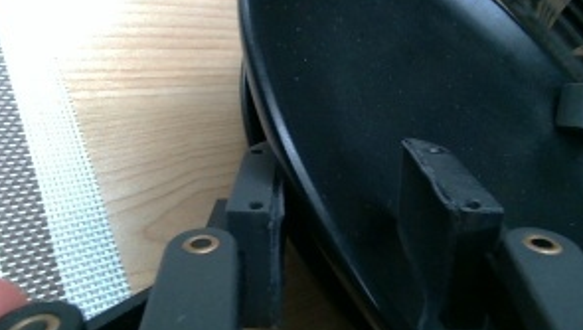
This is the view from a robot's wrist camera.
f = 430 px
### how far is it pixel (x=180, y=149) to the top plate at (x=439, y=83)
Just about 12.0 centimetres.

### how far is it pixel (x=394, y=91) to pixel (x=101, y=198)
Just about 11.7 centimetres.

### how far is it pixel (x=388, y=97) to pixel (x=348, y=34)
Just about 3.1 centimetres.

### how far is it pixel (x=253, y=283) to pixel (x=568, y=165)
Just about 18.9 centimetres.

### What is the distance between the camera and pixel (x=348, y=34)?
Approximately 17.6 centimetres.

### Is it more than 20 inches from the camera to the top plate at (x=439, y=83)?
No

